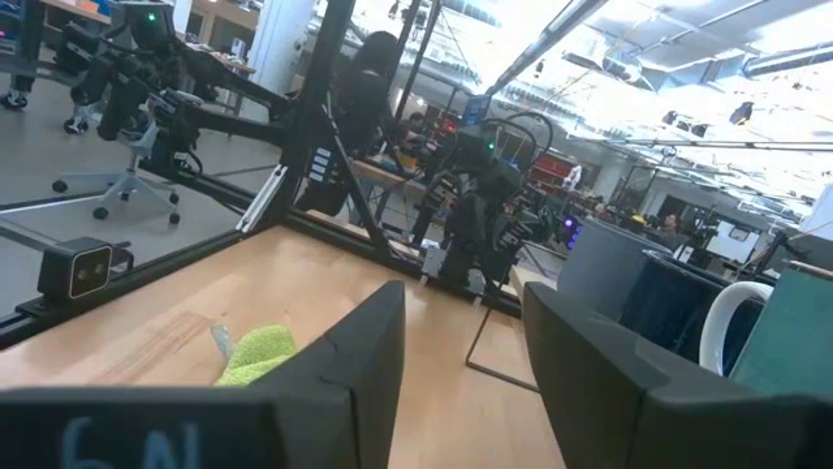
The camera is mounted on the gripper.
How far is the white mug at x=745, y=291 from the end of the gripper fingers? Roughly is fine.
Answer: My estimate: 0.24 meters.
